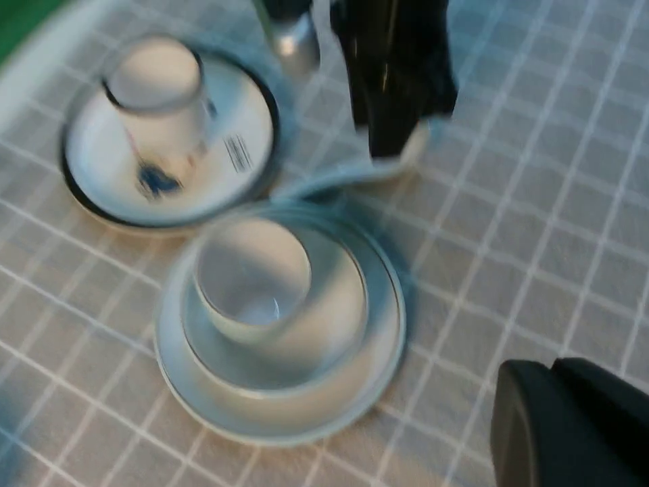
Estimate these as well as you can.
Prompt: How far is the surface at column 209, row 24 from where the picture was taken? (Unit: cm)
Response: 62.1 centimeters

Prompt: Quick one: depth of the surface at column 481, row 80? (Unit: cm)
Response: 56.9 centimeters

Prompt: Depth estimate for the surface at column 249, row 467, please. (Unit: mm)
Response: 407 millimeters

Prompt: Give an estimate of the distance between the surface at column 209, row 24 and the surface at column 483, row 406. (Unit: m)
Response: 0.449 meters

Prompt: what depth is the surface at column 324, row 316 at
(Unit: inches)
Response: 17.4 inches

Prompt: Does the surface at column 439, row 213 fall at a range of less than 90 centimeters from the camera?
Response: yes

